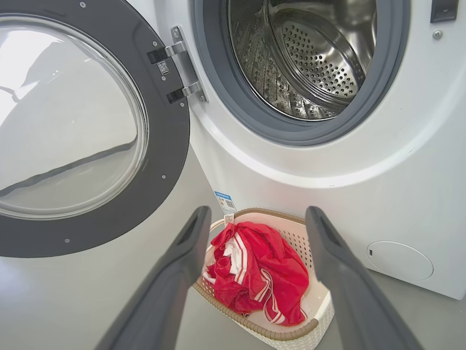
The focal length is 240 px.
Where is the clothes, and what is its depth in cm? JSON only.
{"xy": [256, 272], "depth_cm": 42.9}
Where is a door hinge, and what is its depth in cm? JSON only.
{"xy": [186, 66], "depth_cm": 42.8}
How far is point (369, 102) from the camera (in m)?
0.296
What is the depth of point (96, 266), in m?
0.741
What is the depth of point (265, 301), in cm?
43.6
